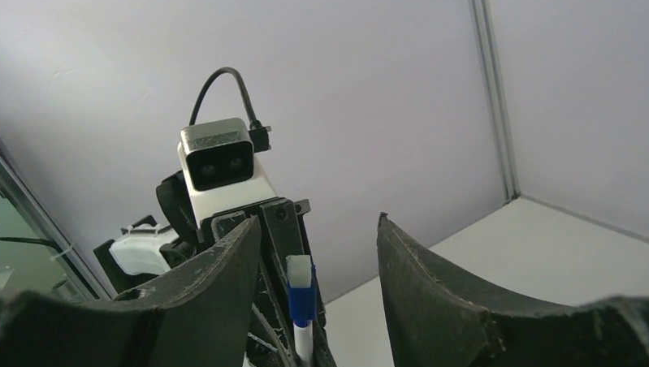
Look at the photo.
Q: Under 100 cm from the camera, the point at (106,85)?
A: yep
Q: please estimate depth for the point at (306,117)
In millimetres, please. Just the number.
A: 768
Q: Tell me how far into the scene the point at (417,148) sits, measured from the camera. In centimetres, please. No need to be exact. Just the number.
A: 88
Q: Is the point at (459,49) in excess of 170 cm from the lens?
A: nope
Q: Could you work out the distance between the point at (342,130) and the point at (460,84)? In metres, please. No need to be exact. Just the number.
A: 0.33
